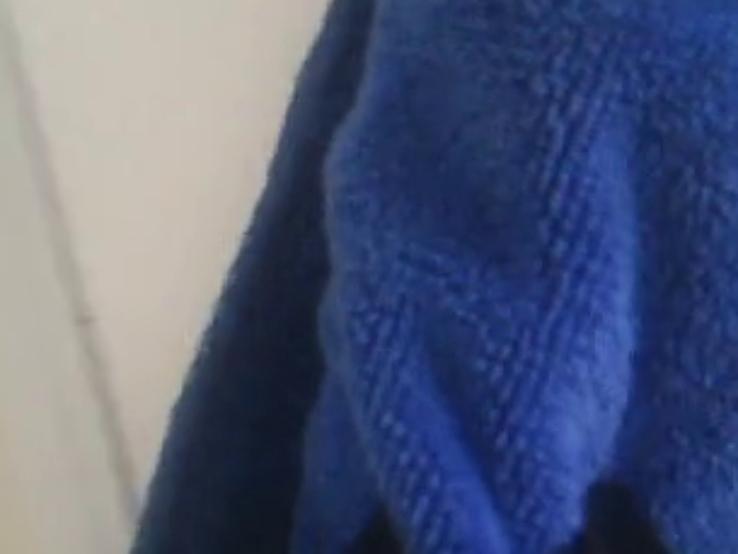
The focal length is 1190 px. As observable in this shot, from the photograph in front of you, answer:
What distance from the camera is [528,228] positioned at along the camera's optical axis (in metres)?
0.11

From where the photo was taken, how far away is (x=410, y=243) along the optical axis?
0.374 feet

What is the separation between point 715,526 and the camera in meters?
0.12

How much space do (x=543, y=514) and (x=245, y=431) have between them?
4.5 cm

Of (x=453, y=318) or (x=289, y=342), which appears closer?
(x=453, y=318)

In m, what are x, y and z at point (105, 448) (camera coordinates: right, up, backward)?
(-0.036, -0.024, -0.171)

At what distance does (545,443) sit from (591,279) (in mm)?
16

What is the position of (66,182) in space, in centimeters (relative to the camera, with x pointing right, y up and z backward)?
(-4.2, 1.3, -17.4)

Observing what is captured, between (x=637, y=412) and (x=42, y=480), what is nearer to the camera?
(x=637, y=412)

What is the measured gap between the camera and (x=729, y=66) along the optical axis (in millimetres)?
112

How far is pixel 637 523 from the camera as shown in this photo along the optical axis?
0.346 ft

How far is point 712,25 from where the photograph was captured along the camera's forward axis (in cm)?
11.2

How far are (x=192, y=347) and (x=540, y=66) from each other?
75mm

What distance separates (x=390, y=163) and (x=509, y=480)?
34 mm

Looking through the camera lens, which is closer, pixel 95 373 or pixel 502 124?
pixel 502 124

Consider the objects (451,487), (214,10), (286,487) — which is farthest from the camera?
(214,10)

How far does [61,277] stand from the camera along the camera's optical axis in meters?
0.17

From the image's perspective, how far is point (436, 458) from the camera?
0.11 m

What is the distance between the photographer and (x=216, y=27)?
16.8cm

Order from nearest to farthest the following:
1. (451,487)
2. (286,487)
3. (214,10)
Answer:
(451,487) → (286,487) → (214,10)

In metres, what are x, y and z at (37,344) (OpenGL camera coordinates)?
(-0.046, -0.010, -0.175)

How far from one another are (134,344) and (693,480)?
0.09 meters
